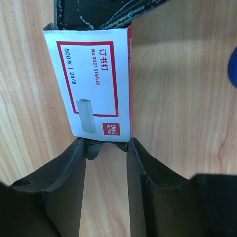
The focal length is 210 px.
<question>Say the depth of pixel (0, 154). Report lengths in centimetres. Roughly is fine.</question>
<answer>about 14 centimetres</answer>
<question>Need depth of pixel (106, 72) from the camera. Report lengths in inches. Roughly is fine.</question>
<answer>about 4 inches</answer>
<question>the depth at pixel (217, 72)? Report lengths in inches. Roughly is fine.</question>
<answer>about 6 inches</answer>
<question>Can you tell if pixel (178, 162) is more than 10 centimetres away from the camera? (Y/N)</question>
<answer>Y</answer>
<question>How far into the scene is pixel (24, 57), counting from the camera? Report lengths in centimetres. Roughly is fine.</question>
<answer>about 12 centimetres</answer>
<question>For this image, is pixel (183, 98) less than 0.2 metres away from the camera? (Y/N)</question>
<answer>Y</answer>
